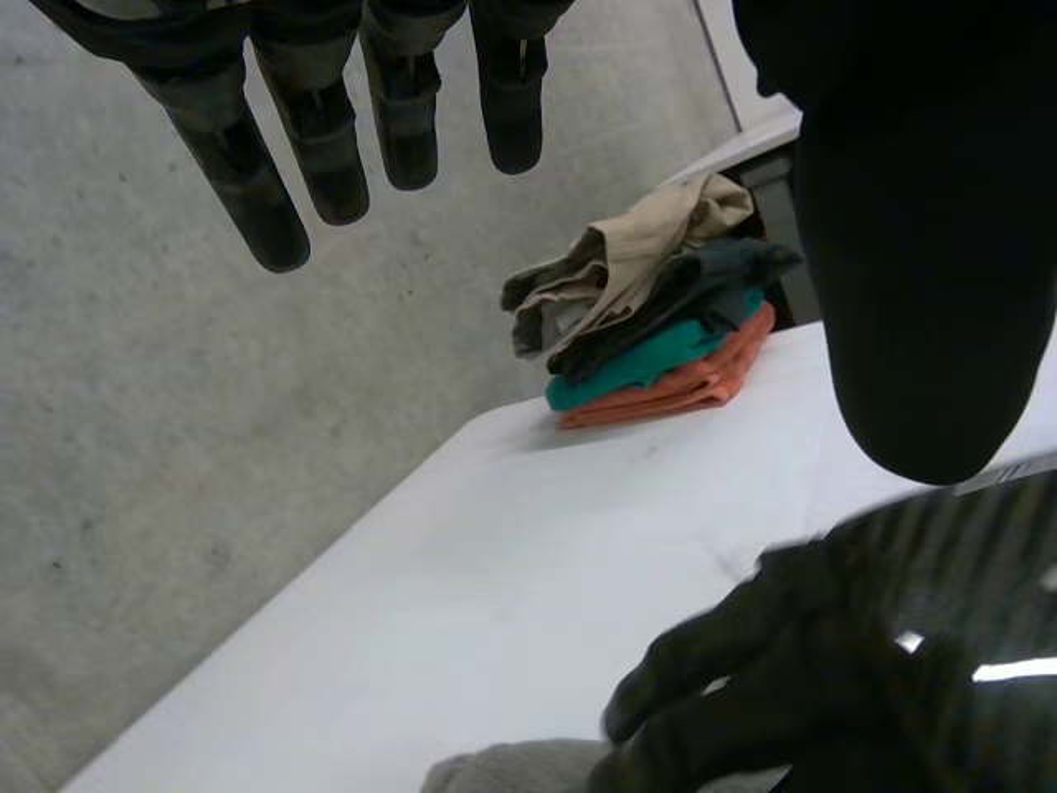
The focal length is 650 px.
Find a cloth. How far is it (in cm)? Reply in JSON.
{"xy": [611, 268], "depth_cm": 55.3}
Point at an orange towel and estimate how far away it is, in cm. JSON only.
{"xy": [710, 380], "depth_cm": 60.8}
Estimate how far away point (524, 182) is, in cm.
123.9
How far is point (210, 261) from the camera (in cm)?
70.7
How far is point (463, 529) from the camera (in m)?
0.622
